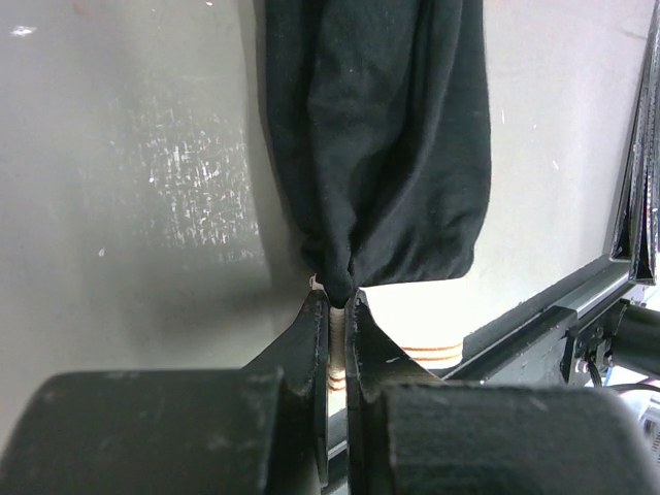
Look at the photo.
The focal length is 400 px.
(1) Which one is deeper in the image, point 423,46 or point 123,86?
A. point 423,46 B. point 123,86
Solution: A
(2) What's the range from the camera to point 265,57?
A. 12 centimeters B. 22 centimeters
Solution: A
(3) I'm trying to figure out if point 477,276 or point 365,318 is closer to the camera. Which?
A. point 477,276 B. point 365,318
Solution: B
(4) Please report the distance between the lens and point 493,132.
A. 13 centimeters B. 21 centimeters
Solution: B
(5) From the camera, how far is point 140,277?
A. 49 centimeters B. 23 centimeters C. 104 centimeters D. 11 centimeters
Solution: D
(6) Please compute the straight-line distance between point 123,86 and point 423,46.
A. 6 centimeters B. 10 centimeters
Solution: B
